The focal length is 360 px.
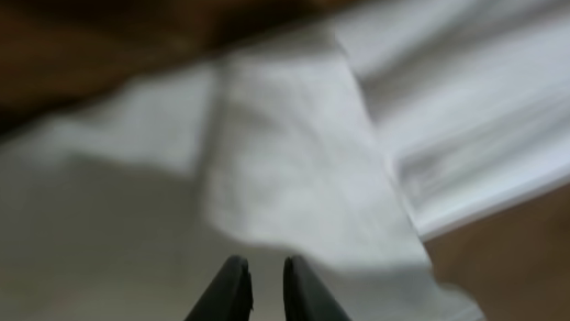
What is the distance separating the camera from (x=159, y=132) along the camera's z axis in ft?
0.53

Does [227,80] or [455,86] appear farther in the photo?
[455,86]

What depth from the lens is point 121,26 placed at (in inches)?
5.53

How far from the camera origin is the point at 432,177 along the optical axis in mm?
213

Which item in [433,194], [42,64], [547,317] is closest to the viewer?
[42,64]

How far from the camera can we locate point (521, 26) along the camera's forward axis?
18.8 cm

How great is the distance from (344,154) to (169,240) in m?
0.10

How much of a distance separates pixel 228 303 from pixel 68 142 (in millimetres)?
123

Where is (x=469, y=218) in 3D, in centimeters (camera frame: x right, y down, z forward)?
(12.1, 3.8, 24.1)

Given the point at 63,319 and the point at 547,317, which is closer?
the point at 63,319

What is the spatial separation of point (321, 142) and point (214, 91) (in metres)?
0.06

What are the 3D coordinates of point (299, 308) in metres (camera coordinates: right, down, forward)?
(0.003, 0.027, 0.067)

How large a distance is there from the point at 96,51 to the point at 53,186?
0.205ft

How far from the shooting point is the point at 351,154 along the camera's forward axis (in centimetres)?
19.1

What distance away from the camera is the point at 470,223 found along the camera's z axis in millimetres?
244

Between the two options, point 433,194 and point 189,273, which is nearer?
point 189,273

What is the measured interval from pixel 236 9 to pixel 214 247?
11.7 cm

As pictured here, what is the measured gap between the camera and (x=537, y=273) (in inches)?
11.32

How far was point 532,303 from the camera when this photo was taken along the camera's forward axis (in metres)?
0.30

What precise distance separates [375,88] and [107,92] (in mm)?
126

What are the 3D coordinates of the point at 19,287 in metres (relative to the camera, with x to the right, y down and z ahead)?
(-0.123, 0.059, 0.160)

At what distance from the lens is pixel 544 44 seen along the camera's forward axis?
197 millimetres

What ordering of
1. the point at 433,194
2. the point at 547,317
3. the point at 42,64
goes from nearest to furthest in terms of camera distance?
the point at 42,64, the point at 433,194, the point at 547,317
